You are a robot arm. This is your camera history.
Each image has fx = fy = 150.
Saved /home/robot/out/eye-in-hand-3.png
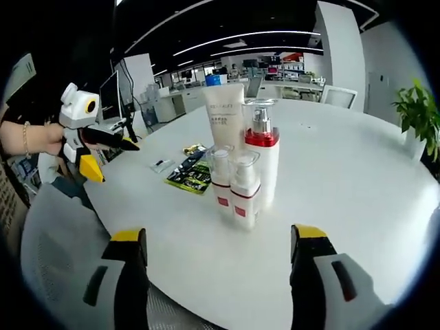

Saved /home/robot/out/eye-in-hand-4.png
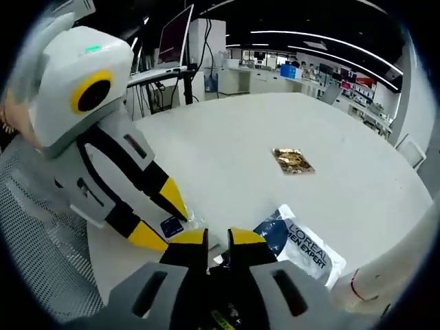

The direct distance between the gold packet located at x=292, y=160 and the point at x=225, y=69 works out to three hundred fifty centimetres.
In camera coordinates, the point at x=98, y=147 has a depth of nine centimetres.
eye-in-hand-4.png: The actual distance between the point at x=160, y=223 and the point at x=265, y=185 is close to fourteen centimetres.
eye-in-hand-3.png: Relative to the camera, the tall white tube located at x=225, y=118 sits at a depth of eighteen centimetres.
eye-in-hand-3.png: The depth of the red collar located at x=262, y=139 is fifteen centimetres.
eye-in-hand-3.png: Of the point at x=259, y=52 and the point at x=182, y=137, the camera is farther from the point at x=259, y=52.
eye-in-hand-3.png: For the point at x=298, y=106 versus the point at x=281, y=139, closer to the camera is the point at x=281, y=139.
